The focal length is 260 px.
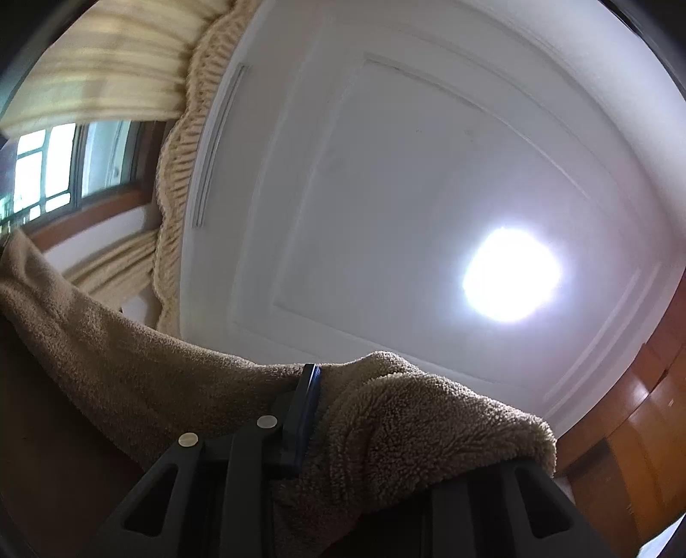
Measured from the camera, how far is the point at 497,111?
3.778ft

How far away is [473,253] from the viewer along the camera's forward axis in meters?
1.665

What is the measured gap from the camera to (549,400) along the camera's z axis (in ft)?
7.967

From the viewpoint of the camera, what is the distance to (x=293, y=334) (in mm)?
2099

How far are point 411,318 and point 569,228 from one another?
4.959 feet

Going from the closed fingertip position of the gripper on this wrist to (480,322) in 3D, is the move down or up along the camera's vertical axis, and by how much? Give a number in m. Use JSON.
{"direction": "down", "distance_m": 0.152}

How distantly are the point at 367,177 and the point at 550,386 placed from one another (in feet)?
9.978

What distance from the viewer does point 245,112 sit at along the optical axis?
1.247 m

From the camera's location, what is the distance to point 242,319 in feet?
6.697

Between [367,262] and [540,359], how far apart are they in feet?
6.885

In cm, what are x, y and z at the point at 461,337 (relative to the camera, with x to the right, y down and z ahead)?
(94.7, 31.7, 204.5)

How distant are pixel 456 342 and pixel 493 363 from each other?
54.0 cm

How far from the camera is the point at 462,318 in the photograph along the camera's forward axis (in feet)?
6.385

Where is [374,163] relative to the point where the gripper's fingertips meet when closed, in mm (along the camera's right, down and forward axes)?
(160, -831, 1285)

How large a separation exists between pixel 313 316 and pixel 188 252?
106.4cm

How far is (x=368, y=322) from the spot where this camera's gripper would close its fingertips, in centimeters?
188.7

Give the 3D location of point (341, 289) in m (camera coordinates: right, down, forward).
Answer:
(-0.039, -0.068, 1.867)

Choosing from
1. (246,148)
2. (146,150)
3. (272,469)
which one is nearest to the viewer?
(272,469)

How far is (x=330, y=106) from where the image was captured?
1242mm

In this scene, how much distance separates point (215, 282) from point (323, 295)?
851 millimetres

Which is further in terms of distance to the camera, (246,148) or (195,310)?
(195,310)

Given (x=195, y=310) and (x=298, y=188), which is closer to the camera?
(x=298, y=188)

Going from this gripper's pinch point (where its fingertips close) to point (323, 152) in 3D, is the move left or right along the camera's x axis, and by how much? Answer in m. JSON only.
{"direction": "left", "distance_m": 0.139}

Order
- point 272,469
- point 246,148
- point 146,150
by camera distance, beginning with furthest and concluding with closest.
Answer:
point 246,148
point 146,150
point 272,469

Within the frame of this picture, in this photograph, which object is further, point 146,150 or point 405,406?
point 146,150

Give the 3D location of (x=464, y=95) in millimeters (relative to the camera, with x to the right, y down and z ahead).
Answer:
(706, -1218, 1133)

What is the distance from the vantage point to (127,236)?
1104 mm
